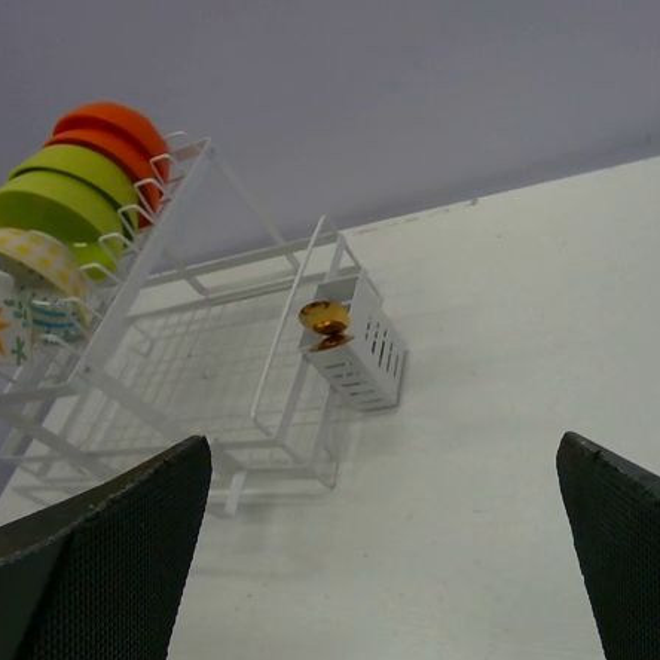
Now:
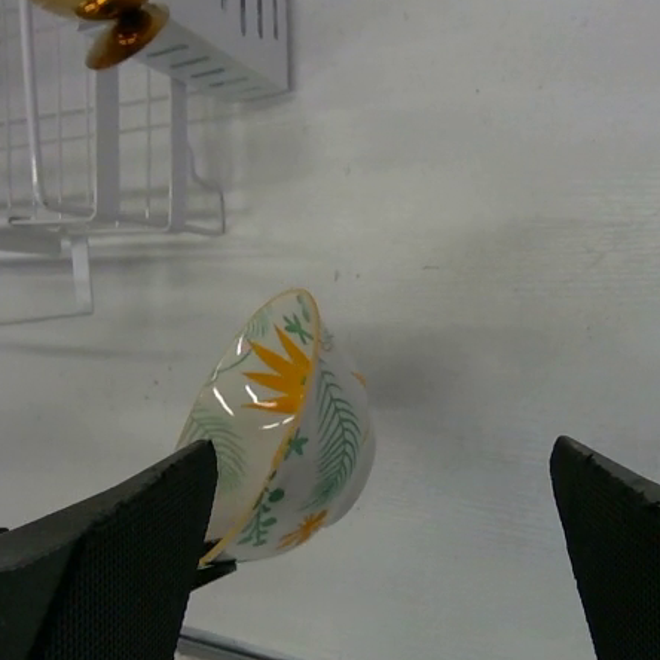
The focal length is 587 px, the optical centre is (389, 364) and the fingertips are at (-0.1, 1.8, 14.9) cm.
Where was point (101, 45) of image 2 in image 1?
[317, 345]
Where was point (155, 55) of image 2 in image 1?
[329, 367]
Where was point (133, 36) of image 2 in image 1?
[333, 342]
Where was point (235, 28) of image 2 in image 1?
[376, 362]
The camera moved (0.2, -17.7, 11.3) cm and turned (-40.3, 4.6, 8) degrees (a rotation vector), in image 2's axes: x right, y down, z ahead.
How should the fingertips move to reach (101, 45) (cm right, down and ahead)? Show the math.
Same point in image 1: (317, 345)
Lens distortion: small
With the camera's turn undone = (317, 345) rotated by (40.3, -4.6, -8) degrees = (194, -150)
Parallax in y = -150 - 45 = -195 px
Pixels from centre = -150 - 364 = -514 px
Depth = (focal length * move down - pixels from centre * move ahead) / parallax = (587 * (-17.7) - (-514) * 11.3) / (-195) = (-10389.9 - (-5808.2)) / (-195) = -4581.7 / (-195) = 23.5 cm
Right of the camera: about -11.7 cm
Down from the camera: about -13.0 cm
From the fingertips = (right, down, depth) - fingertips = (-11.7, -13.0, 23.5) - (-0.1, 1.8, 14.9) = (-11.6, -14.8, 8.6) cm
Would closing now pinch that exact spot? no
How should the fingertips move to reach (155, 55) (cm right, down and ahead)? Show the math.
Same point in image 1: (329, 367)
Lens distortion: small
With the camera's turn undone = (329, 367) rotated by (40.3, -4.6, -8) degrees = (219, -114)
Parallax in y = -114 - 55 = -169 px
Pixels from centre = -114 - 364 = -478 px
Depth = (focal length * move down - pixels from centre * move ahead) / parallax = (587 * (-17.7) - (-478) * 11.3) / (-169) = (-10389.9 - (-5401.4)) / (-169) = -4988.5 / (-169) = 29.5 cm
Right of the camera: about -12.0 cm
Down from the camera: about -15.7 cm
From the fingertips = (right, down, depth) - fingertips = (-12.0, -15.7, 29.5) - (-0.1, 1.8, 14.9) = (-11.9, -17.5, 14.6) cm
Would closing now pinch that exact spot? no
